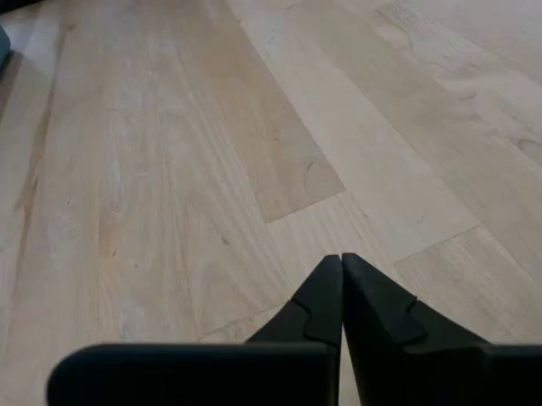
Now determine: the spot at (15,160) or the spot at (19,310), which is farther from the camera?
spot at (15,160)
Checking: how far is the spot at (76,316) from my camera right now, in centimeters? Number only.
18.6
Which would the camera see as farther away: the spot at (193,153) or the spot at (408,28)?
spot at (408,28)
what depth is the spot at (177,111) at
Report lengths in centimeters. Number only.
28.4
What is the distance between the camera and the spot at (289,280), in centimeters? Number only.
16.9
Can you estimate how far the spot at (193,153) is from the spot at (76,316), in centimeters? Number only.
11.5
